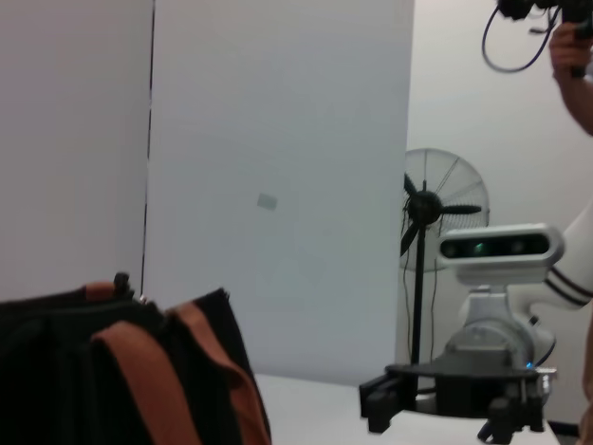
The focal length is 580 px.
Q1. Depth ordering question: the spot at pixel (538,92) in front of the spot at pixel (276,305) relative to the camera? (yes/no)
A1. no

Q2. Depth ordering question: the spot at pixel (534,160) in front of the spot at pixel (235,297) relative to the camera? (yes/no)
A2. no

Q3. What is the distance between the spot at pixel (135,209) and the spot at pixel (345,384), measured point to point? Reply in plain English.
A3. Between the spot at pixel (135,209) and the spot at pixel (345,384), the distance is 0.420 m.

